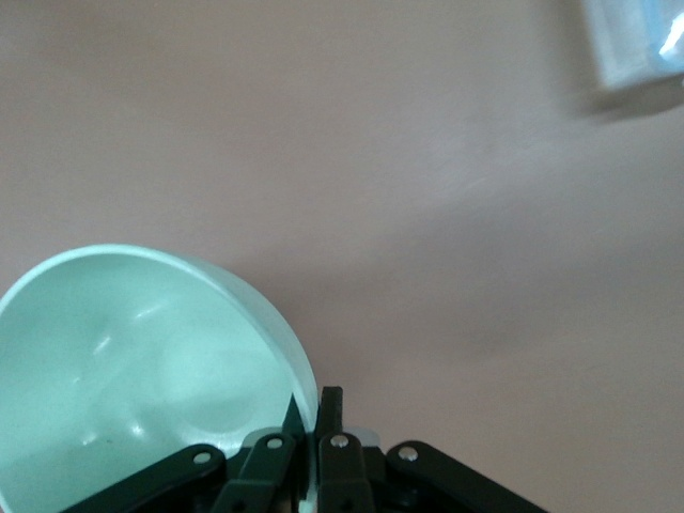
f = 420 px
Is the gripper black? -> Yes, the gripper is black.
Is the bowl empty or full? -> The part of the bowl in view looks empty.
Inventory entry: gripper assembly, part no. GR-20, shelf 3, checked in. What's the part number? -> GR-20
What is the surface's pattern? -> Plain, with no pattern
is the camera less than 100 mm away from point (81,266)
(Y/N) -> N
